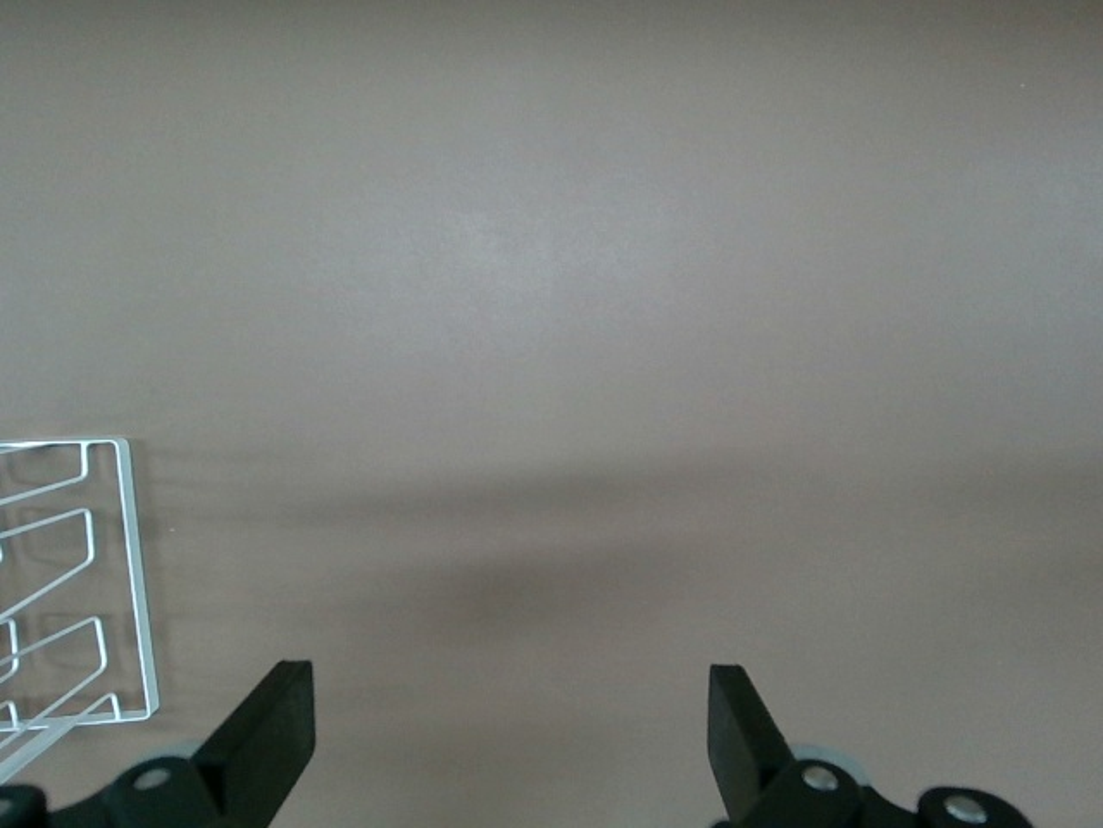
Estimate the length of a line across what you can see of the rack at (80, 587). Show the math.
Actual size ~ 23.1 cm
Edge pixels: (80, 439), (80, 727)
Size in the image = 727 - 439 = 288 px
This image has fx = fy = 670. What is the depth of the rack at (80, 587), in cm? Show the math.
Depth = focal length * actual size / size in the image = 670 * 23.1 / 288 = 53.7 cm
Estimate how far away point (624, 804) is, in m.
0.572
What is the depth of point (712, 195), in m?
0.516
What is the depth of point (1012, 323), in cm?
53.8
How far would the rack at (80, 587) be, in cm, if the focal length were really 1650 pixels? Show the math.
Depth = focal length * actual size / size in the image = 1650 * 23.1 / 288 = 132.3 cm
